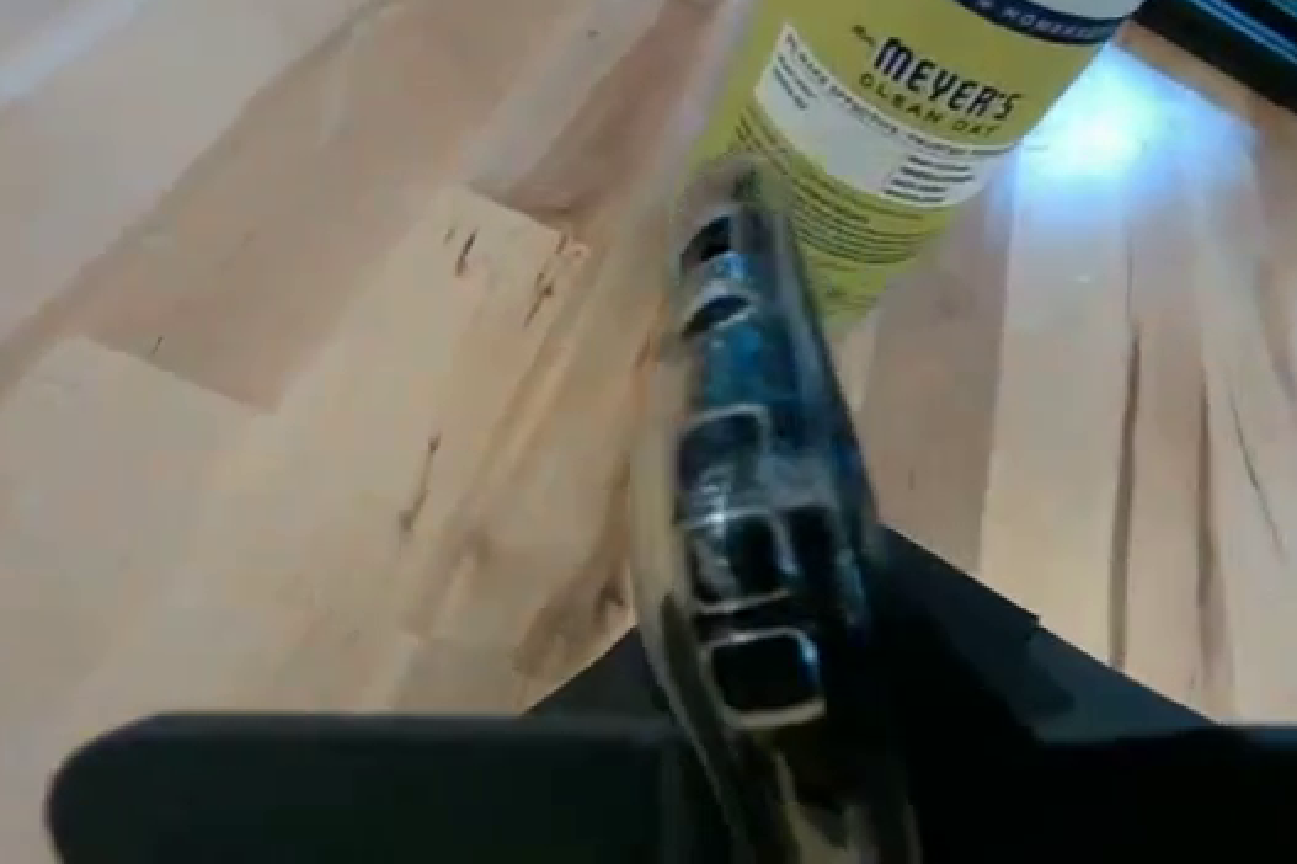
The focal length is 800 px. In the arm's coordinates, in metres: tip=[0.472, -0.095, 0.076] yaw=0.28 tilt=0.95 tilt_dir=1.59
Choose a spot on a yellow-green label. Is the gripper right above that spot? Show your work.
Yellow-green label: pixel (897, 72)
Where the gripper would land: (646, 691)
Offset right in the image ≈ 0.023 m
Offset up in the image ≈ 0.104 m
Image right, in the arm's axes = (cos(yaw), sin(yaw)) = (cos(0.28), sin(0.28)) = (0.961, 0.276)
Image up, in the arm's axes = (-sin(yaw), cos(yaw)) = (-0.276, 0.961)
Move = offset right × image right + offset up × image up = 0.023 × (0.961, 0.276) + 0.104 × (-0.276, 0.961) = (-0.007, 0.106) m
Target = tip + move = (0.472, -0.095) + (-0.007, 0.106) = (0.465, 0.011) m
Length of the move = √((-0.007)² + 0.106²) = 0.106 m
Lined up (within 0.02 m)? 0.106 ≥ 0.02, so no
